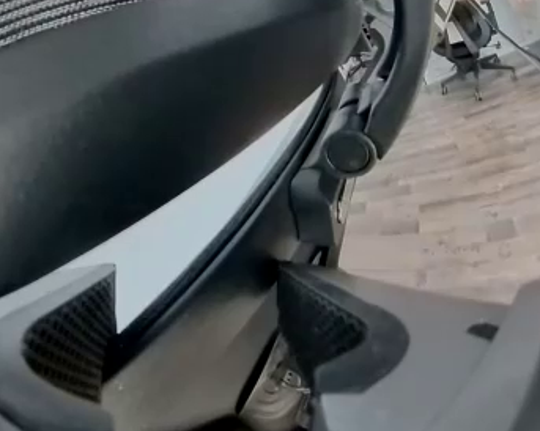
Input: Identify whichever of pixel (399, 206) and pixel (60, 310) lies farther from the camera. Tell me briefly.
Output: pixel (399, 206)
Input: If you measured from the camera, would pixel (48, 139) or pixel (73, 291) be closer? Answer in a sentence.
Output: I'd say pixel (48, 139).
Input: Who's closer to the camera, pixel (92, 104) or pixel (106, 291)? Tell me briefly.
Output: Closer: pixel (92, 104)
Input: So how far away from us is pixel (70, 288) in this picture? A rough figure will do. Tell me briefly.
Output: Approximately 7 centimeters.
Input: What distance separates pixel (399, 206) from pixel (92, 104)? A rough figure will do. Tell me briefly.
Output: Around 151 centimeters.
